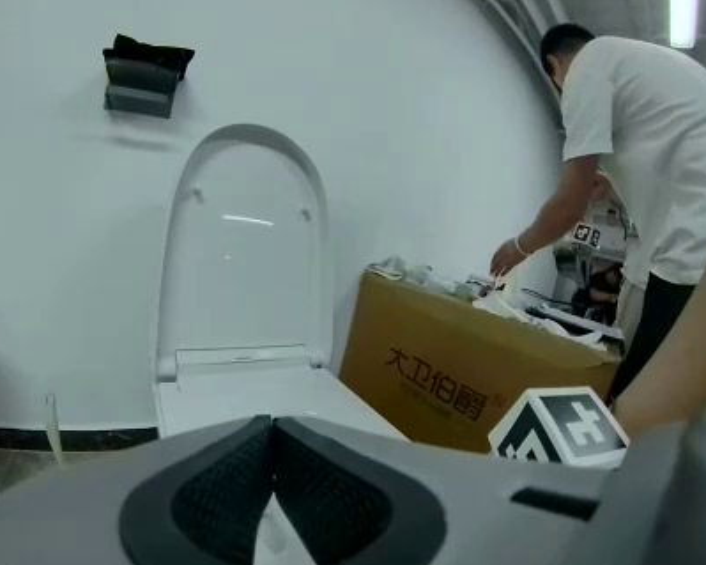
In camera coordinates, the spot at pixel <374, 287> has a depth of 100.7 cm.
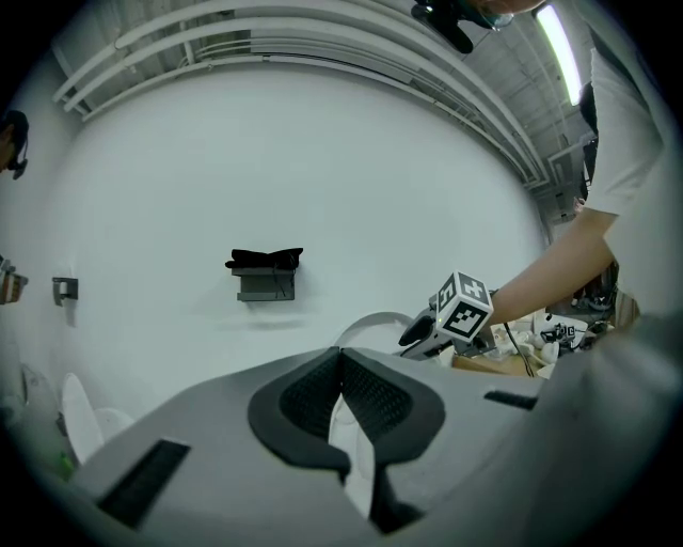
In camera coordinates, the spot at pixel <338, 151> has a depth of 65.1 cm.
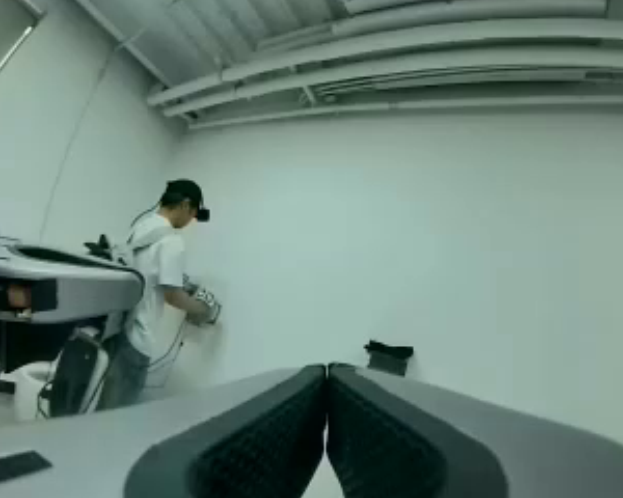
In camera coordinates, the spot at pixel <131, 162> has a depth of 247.4 cm.
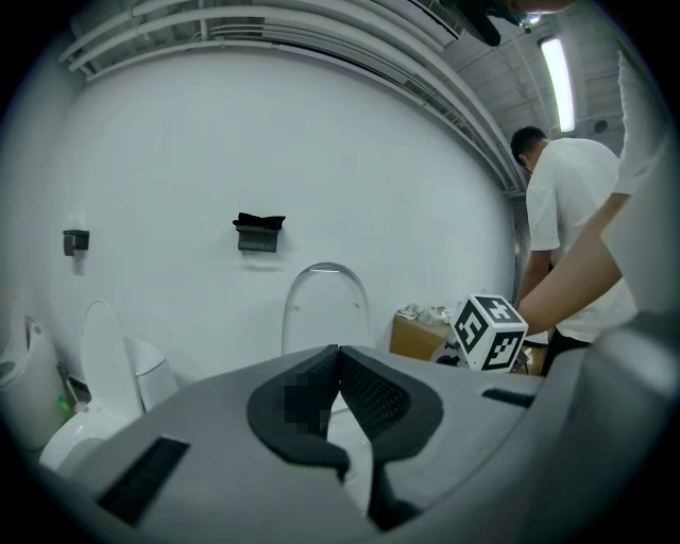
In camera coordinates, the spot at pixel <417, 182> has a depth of 108.6 cm.
